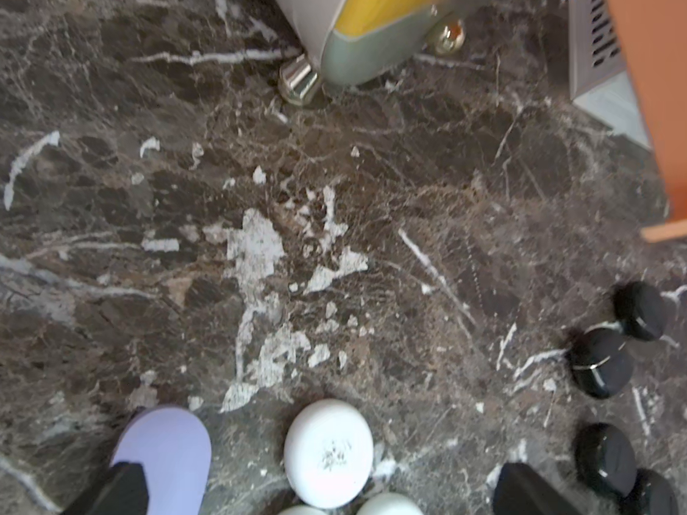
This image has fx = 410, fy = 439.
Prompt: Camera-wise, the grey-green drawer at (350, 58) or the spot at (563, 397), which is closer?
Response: The grey-green drawer at (350, 58).

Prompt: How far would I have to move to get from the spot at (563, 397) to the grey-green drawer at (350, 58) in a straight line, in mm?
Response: 286 mm.

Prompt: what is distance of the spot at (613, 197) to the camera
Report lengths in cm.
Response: 41 cm.

